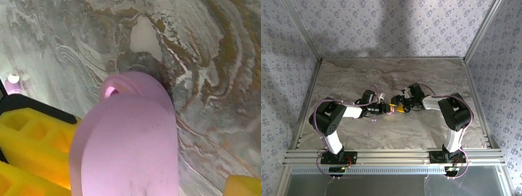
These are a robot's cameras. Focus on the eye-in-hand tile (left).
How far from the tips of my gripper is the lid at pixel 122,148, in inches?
I'd put it at 0.6 in.
